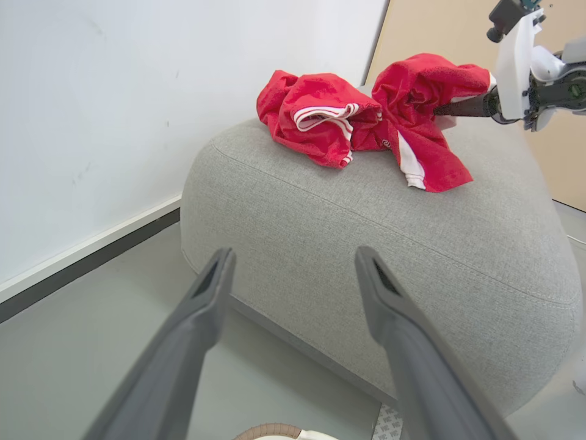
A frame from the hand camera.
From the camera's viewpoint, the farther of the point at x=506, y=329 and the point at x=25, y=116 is the point at x=25, y=116.
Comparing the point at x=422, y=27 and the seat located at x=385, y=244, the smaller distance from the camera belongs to the seat located at x=385, y=244.
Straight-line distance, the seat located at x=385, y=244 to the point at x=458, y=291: 4 inches.
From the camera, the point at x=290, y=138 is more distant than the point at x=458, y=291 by 3 inches.
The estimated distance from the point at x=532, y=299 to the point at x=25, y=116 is 26 inches.
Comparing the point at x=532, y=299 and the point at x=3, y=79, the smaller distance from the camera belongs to the point at x=532, y=299.
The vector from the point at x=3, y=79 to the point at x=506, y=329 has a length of 26 inches.
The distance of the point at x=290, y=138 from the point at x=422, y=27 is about 48 inches.
